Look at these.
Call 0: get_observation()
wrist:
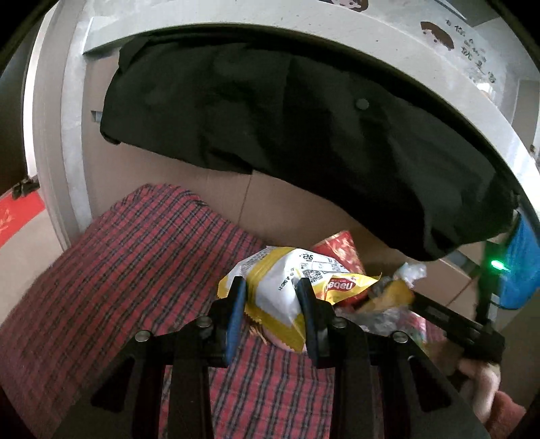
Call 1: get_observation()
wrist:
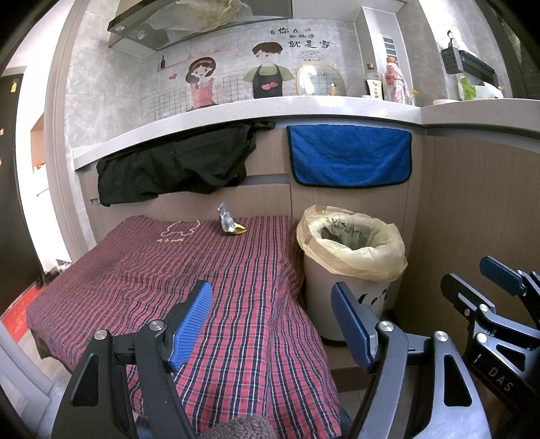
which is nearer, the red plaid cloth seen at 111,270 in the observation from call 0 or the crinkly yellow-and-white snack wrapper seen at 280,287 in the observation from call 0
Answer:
The crinkly yellow-and-white snack wrapper is the nearer one.
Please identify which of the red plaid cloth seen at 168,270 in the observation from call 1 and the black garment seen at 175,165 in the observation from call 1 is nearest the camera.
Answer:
The red plaid cloth is closer.
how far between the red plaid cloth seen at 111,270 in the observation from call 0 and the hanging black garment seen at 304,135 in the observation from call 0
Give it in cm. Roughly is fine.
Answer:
Around 27 cm.
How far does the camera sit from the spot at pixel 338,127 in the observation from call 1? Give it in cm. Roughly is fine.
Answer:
I'd say 48 cm.
